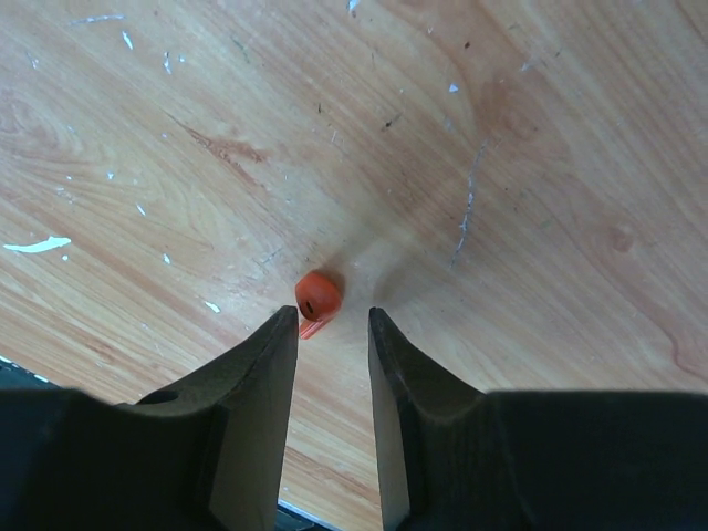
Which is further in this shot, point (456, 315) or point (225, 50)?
point (456, 315)

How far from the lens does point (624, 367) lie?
15.0 cm

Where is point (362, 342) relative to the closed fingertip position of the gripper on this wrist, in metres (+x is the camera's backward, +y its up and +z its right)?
(-0.018, -0.011, 0.011)

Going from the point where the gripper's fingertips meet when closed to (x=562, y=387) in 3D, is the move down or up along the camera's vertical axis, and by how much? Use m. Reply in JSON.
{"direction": "down", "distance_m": 0.028}

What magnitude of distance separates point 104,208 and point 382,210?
9.6cm

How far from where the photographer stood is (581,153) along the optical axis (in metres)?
0.106

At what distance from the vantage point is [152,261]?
0.524ft

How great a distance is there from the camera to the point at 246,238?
14.4 centimetres

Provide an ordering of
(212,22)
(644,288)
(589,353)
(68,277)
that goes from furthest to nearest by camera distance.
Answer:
(68,277)
(589,353)
(644,288)
(212,22)

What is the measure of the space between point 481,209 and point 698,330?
82 mm

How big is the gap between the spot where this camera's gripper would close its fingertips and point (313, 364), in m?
0.042

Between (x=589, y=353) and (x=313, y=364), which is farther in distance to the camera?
(x=313, y=364)

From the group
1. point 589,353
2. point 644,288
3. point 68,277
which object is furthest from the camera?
point 68,277

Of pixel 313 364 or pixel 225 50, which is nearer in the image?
pixel 225 50

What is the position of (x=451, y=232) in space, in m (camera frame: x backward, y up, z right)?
(-0.127, 0.009, 0.030)

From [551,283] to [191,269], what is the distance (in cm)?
12.4

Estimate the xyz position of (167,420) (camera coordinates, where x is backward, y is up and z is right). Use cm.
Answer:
(-4.7, -1.7, -2.0)

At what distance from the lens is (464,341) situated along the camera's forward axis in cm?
15.6

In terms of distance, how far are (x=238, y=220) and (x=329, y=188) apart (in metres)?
0.034

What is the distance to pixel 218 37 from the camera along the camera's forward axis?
10.4 centimetres

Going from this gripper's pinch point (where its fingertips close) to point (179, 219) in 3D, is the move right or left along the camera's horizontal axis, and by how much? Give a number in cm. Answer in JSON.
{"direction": "left", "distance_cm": 5.1}

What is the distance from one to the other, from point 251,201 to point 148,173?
3.4 centimetres

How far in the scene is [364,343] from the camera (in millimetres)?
167

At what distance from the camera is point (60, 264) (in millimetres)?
171

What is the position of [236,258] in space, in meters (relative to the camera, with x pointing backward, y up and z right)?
(-0.150, 0.001, -0.040)

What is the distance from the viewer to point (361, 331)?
0.163 meters

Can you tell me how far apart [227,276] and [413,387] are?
0.317 ft
